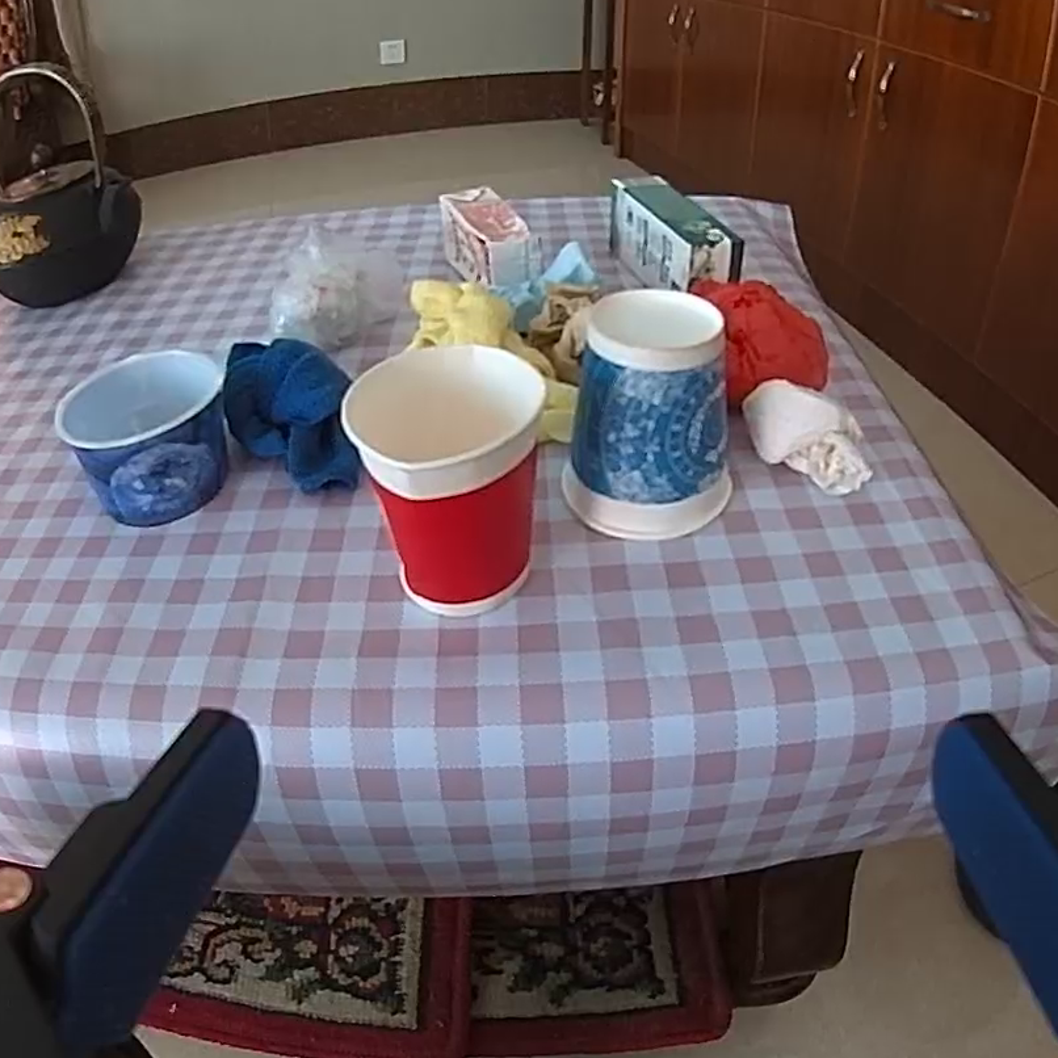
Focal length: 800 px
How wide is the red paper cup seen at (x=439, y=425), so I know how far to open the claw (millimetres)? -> 55 mm
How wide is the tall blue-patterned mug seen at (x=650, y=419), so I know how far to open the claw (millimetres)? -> 59 mm
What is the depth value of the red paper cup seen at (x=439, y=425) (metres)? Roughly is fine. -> 0.26 m
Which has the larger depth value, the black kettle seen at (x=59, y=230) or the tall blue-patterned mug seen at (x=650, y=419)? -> the black kettle
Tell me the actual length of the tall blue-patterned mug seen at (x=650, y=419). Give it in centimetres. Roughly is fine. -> 10 cm
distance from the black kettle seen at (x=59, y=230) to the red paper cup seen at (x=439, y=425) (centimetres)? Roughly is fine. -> 44 cm
